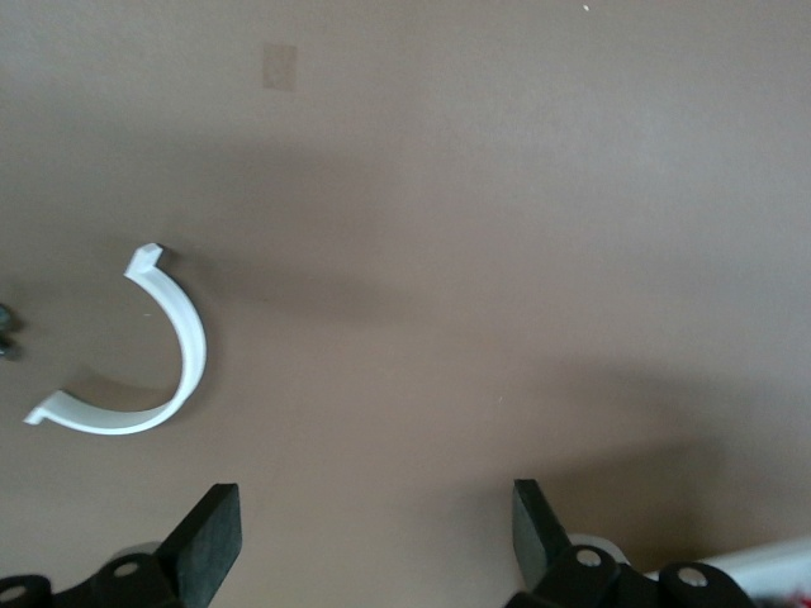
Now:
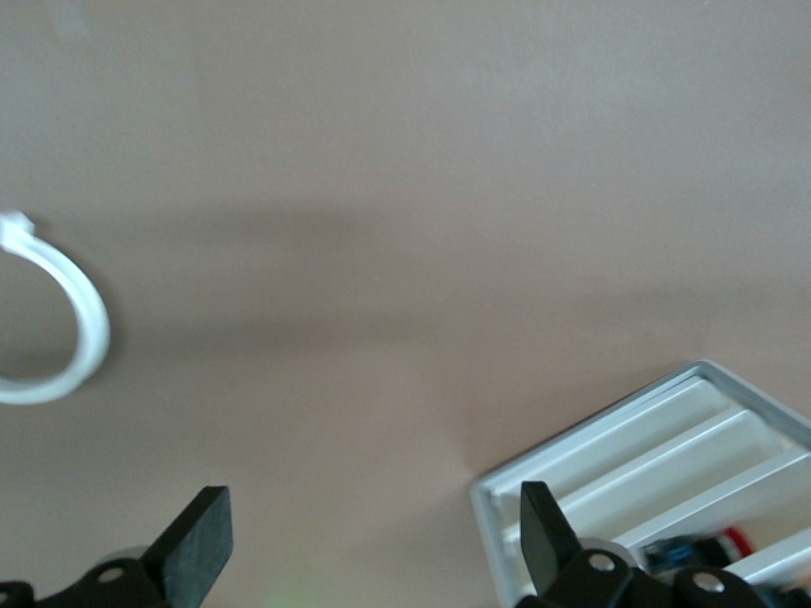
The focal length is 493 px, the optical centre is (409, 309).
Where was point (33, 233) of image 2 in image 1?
[159, 266]
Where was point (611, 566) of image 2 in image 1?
on the gripper
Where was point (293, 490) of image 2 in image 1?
[334, 579]
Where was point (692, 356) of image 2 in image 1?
[782, 551]
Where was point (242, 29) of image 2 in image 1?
[458, 124]
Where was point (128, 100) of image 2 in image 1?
[310, 160]
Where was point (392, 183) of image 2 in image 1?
[553, 314]
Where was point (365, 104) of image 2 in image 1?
[556, 232]
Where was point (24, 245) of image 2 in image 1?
[148, 277]
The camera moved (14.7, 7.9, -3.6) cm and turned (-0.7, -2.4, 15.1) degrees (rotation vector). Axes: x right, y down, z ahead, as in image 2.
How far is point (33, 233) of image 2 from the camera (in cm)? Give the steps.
Same point in image 1: (159, 266)
Lens distortion: small
With the camera's turn undone = (159, 266) rotated by (0.7, 2.4, -15.1) degrees = (181, 324)
Parallax in x = 181 - 33 = 148 px
Pixels from centre = 181 - 409 = -228 px
Depth = (focal length × move right - pixels from centre × move ahead) / parallax = (493 × 14.7 - (-228) × (-3.6)) / 148 = (7247.1 - 820.8) / 148 = 6426.3 / 148 = 43.4 cm
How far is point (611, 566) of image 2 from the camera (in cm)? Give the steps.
Same point in image 1: it moves with the camera, so can't triangulate
Depth ≈ 10.1 cm
